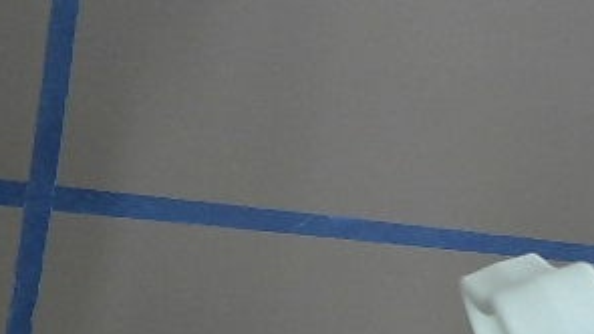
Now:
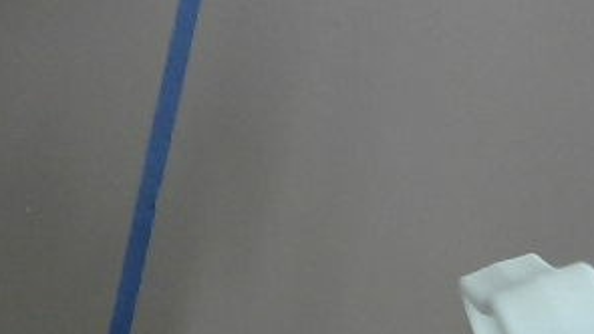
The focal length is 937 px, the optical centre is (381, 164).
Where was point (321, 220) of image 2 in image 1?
[287, 8]
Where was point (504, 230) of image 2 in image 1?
[512, 22]
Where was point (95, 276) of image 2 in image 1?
[9, 75]
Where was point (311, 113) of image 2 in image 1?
out of view
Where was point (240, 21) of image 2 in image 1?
out of view
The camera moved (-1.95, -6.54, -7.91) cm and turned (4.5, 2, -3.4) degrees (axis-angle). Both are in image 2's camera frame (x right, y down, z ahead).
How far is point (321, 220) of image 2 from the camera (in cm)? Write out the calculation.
Same point in image 1: (287, 8)
Lens distortion: small
Without the rotation = (287, 8) rotated by (-4.5, -2, 3.4) degrees = (262, 76)
Shift in y = 76 - 220 = -144 px
Pixels from centre = 76 - 164 = -88 px
Depth = (focal length × move down - pixels from centre × move ahead) / shift = (937 × (-6.54) - (-88) × (-7.91)) / (-144) = (-6127.98 - 696.08) / (-144) = -6824.06 / (-144) = 47.4 cm
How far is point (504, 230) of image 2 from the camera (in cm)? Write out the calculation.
Same point in image 1: (512, 22)
Lens distortion: small
Without the rotation = (512, 22) rotated by (-4.5, -2, 3.4) degrees = (484, 104)
Shift in y = 104 - 230 = -126 px
Pixels from centre = 104 - 164 = -60 px
Depth = (focal length × move down - pixels from centre × move ahead) / shift = (937 × (-6.54) - (-60) × (-7.91)) / (-126) = (-6127.98 - 474.6) / (-126) = -6602.58 / (-126) = 52.4 cm
